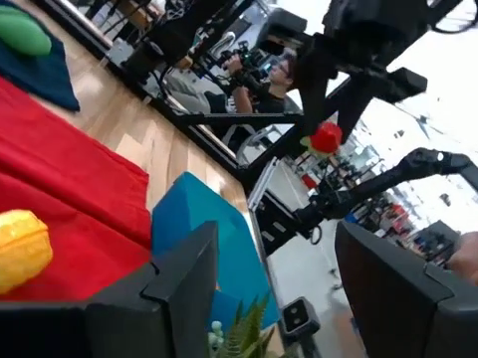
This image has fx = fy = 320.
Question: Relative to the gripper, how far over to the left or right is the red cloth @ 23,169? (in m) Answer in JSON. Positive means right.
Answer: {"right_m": -0.219}

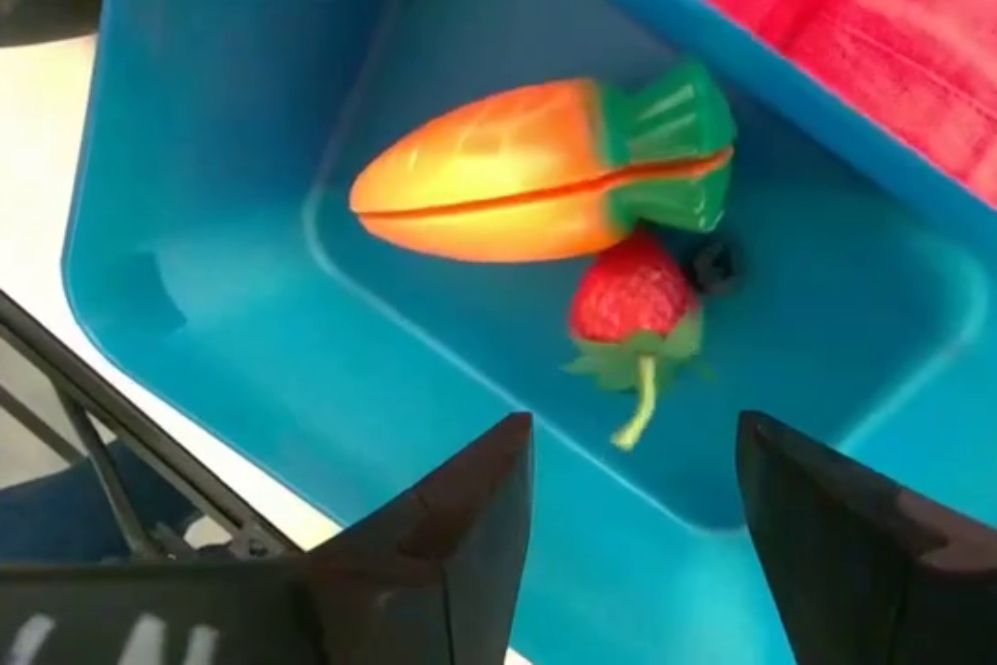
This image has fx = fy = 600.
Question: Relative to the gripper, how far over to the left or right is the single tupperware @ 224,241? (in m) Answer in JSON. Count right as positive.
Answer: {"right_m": -0.107}

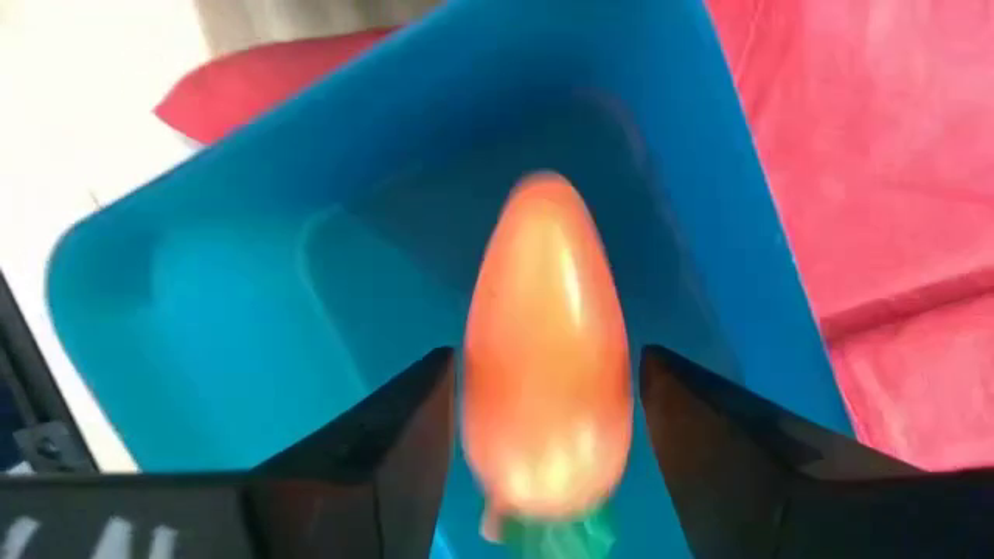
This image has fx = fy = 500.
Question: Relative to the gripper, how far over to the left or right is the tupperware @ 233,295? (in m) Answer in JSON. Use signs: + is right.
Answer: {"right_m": -0.082}

